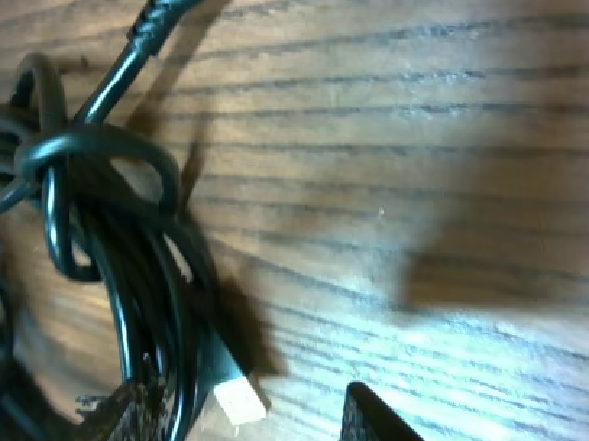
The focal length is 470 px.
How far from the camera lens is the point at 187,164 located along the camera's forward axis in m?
0.12

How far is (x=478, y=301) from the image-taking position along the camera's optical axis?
0.334ft

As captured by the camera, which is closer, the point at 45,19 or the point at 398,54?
the point at 398,54

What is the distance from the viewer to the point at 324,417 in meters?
0.13

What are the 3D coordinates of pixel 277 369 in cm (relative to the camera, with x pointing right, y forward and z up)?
(-0.5, 12.9, -4.1)

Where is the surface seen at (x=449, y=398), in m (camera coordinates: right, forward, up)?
(0.036, 0.112, -0.042)

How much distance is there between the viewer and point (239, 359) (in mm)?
130

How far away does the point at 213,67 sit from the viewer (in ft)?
0.35

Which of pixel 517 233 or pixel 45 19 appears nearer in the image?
pixel 517 233

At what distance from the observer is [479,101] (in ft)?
0.29

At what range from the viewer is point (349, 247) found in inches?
4.27

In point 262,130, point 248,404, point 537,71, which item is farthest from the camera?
point 248,404

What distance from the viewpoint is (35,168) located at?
9.3 cm

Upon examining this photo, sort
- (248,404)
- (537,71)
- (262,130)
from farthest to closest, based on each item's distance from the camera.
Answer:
(248,404) > (262,130) > (537,71)

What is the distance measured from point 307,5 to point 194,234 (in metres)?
0.06

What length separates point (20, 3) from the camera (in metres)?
0.12

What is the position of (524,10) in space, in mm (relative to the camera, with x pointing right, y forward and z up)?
(38, 82, 35)

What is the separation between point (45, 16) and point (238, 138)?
0.205 feet

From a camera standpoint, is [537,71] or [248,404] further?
[248,404]

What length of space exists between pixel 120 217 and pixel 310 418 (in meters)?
0.08

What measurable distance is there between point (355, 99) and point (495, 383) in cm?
7.0

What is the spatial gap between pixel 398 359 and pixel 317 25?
77 millimetres

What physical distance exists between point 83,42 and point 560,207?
0.375 ft
